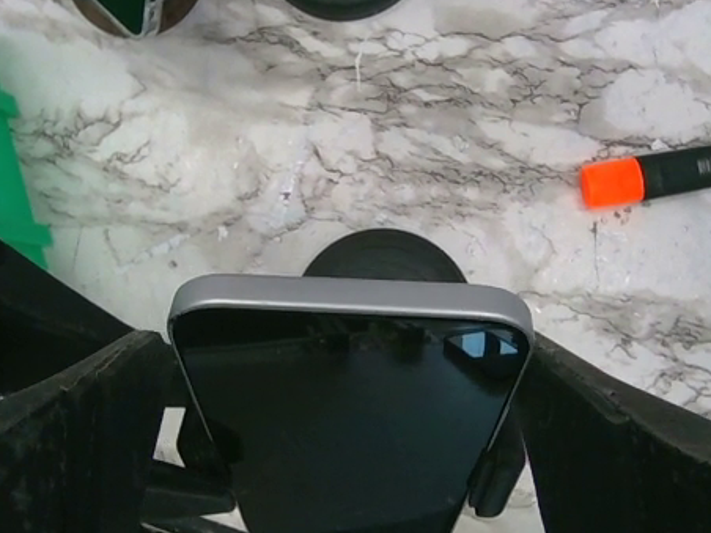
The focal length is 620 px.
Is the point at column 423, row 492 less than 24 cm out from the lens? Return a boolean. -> True
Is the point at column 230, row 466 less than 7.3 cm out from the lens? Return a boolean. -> False
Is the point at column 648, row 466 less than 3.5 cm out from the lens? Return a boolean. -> False
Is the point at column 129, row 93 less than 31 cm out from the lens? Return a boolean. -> False
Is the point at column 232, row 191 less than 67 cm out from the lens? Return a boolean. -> True
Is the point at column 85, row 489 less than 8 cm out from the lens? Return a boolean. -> False
